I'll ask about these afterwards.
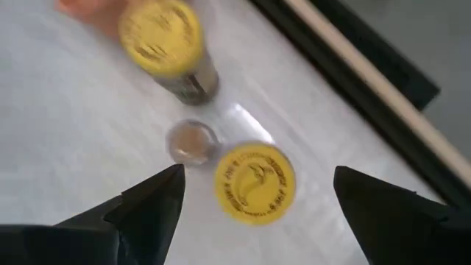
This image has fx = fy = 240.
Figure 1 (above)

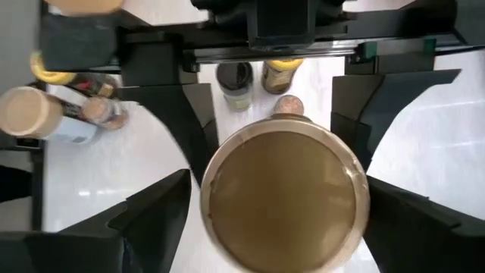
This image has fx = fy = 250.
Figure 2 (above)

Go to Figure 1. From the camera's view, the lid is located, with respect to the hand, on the left.
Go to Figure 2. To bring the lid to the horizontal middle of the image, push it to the right.
